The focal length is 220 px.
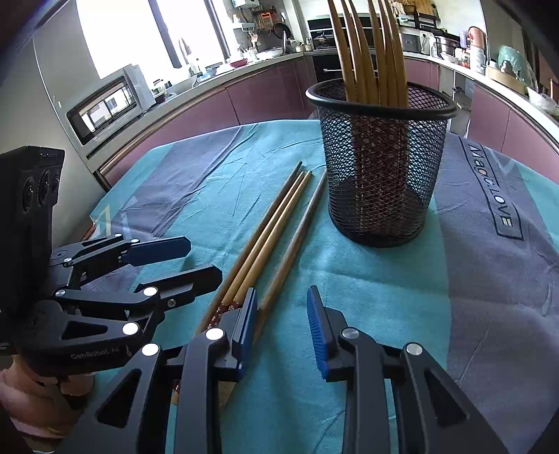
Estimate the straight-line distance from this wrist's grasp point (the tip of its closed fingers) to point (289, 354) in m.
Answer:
0.034

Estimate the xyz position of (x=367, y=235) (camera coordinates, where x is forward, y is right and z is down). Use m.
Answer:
(0.134, 0.057, -0.004)

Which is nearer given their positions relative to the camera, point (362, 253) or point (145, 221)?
point (362, 253)

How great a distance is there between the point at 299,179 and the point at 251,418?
0.632ft

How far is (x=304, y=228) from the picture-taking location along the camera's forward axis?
0.521 feet

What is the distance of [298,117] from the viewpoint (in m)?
1.699

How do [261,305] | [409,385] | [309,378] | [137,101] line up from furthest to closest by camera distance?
[137,101] → [261,305] → [309,378] → [409,385]

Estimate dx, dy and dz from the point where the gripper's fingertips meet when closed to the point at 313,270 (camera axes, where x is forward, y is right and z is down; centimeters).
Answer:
(0.7, 2.0, -1.8)

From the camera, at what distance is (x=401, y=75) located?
0.306ft

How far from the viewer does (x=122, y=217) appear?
0.253m

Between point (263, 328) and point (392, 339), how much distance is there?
7.5 centimetres

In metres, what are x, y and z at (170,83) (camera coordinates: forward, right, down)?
(0.999, -0.736, -1.051)

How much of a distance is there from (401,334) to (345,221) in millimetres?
82

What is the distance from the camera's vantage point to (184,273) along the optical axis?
0.111 m

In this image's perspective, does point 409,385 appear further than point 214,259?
No

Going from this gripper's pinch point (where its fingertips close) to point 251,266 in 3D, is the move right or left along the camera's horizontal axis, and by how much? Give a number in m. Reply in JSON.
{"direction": "left", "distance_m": 0.021}

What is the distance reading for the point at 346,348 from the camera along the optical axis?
73mm

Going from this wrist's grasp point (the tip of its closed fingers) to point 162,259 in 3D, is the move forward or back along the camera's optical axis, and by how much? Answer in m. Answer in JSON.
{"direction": "forward", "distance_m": 0.024}

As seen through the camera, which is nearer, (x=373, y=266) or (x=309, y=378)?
(x=309, y=378)

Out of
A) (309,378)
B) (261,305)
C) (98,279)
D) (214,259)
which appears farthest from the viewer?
(98,279)

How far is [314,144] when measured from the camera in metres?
0.236

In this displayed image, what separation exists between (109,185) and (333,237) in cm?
64.5

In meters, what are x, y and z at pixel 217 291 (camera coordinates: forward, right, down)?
(0.139, -0.043, 0.034)

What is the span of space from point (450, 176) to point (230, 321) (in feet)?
0.745

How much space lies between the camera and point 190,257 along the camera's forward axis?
0.169 m

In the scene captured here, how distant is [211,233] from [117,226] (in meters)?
0.185

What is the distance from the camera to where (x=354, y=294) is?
12.0 cm
